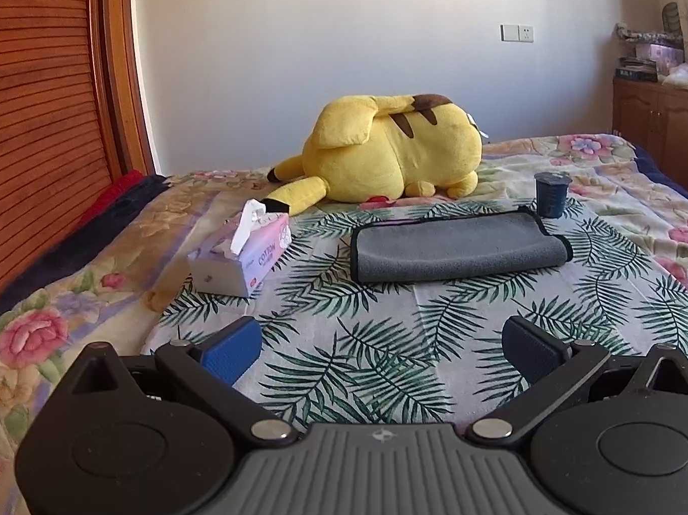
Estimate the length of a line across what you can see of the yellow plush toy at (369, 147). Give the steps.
Actual size ≈ 21.5 cm
Opposite edges: (364, 95), (375, 196)
Size in pixels = √((375 − 364)² + (196 − 95)²) = 102 px
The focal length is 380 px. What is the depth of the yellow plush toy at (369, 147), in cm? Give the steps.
Depth = focal length × actual size / size in pixels = 380 × 21.5 / 102 = 80.1 cm
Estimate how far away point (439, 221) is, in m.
0.61
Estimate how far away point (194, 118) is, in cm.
167.5
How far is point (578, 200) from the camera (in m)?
0.71
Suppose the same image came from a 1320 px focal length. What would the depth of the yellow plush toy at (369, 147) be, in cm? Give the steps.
Depth = focal length × actual size / size in pixels = 1320 × 21.5 / 102 = 278.2 cm
